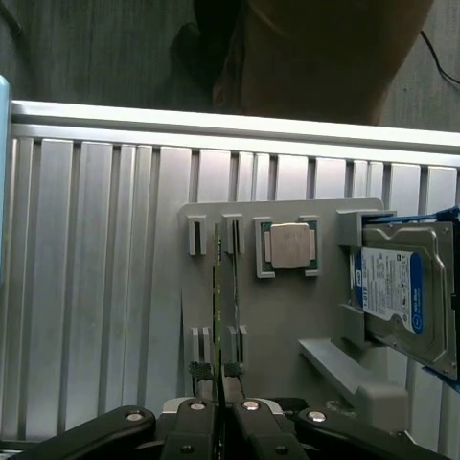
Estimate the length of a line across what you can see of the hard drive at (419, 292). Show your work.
Actual size ≈ 10.0 cm
Endpoints: (417, 223), (422, 363)
Size in the image = √((422 − 417)² + (363 − 223)²) = 140 px
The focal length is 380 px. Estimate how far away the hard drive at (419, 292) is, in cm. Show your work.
Distance = focal length × actual size ÷ size in the image = 380 × 10.0 ÷ 140 = 27.1 cm
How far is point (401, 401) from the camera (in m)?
0.243
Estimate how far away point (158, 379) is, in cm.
38.2
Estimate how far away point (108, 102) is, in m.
1.202
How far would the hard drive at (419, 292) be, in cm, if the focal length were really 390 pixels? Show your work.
Distance = focal length × actual size ÷ size in the image = 390 × 10.0 ÷ 140 = 27.9 cm
